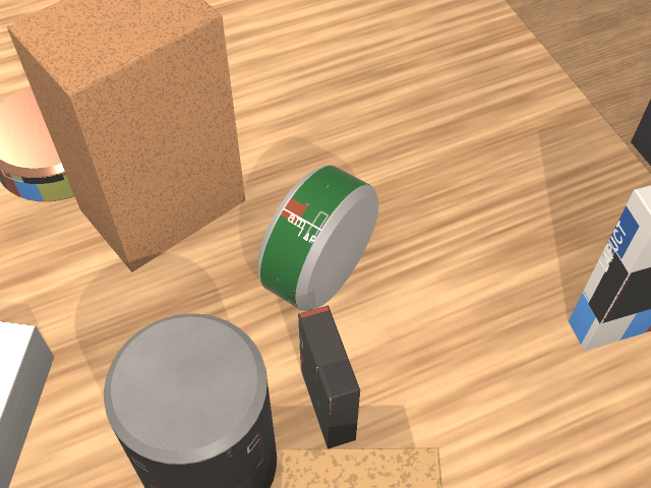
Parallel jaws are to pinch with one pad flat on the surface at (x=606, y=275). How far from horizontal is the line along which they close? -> approx. 0°
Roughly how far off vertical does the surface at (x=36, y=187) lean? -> approx. 0°
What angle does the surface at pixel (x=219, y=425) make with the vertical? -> approx. 90°
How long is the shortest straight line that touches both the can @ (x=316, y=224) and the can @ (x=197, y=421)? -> approx. 5.7 cm
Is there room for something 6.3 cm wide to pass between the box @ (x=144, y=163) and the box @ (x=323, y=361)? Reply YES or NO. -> YES
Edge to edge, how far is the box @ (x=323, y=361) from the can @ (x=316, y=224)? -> approx. 2.3 cm
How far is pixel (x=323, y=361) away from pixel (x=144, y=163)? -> approx. 15.4 cm
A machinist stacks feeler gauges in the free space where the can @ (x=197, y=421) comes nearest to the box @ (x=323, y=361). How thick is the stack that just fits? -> approx. 2.8 cm
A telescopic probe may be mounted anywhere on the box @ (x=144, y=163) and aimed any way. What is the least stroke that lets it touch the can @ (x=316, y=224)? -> approx. 5.8 cm
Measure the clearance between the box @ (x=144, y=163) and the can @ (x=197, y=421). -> approx. 10.3 cm
